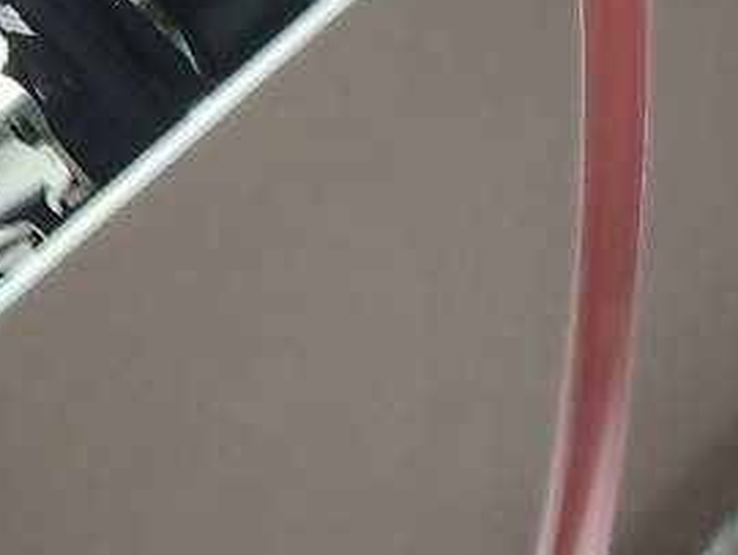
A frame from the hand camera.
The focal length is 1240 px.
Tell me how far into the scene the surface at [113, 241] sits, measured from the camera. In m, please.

Roughly 0.444 m.

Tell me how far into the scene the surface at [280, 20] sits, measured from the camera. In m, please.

Roughly 3.252 m.

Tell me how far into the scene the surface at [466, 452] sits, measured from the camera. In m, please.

Roughly 0.532 m.

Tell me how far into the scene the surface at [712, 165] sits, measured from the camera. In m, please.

Roughly 0.577 m.

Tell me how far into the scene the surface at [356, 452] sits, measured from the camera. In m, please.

Roughly 0.506 m.

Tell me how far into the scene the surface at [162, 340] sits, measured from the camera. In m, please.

Roughly 0.458 m.

